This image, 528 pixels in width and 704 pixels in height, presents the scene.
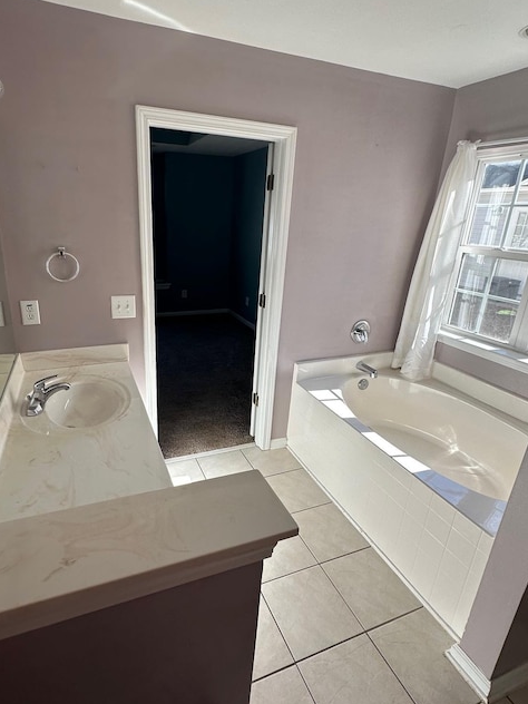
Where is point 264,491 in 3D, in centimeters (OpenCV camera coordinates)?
(0, 26, 73)

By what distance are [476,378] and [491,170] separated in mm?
1297

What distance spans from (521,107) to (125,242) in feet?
7.40

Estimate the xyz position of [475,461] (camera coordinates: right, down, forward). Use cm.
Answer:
(130, 67, 254)

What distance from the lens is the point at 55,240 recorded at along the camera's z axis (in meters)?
1.67

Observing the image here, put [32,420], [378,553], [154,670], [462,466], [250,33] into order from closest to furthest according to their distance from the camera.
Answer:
[154,670] < [32,420] < [250,33] < [378,553] < [462,466]

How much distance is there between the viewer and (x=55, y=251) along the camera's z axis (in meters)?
1.69

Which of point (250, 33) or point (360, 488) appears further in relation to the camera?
point (360, 488)

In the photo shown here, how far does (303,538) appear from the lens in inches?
81.1

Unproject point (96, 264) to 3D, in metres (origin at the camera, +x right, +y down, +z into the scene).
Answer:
(-0.85, -0.44, 1.80)

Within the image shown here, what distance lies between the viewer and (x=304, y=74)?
6.49 feet

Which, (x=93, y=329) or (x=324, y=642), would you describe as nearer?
(x=324, y=642)

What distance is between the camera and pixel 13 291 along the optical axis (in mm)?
1647

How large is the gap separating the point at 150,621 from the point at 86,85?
6.40ft

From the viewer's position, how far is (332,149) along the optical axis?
2.19 m

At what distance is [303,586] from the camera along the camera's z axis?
1799 millimetres

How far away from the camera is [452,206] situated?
2.45 m

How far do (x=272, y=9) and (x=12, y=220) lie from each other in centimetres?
141

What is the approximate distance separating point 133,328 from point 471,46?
2161 mm

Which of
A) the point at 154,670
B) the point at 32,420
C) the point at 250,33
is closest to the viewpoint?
the point at 154,670

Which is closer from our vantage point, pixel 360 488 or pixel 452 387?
pixel 360 488

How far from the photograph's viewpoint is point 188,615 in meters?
0.65

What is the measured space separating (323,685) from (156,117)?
245cm
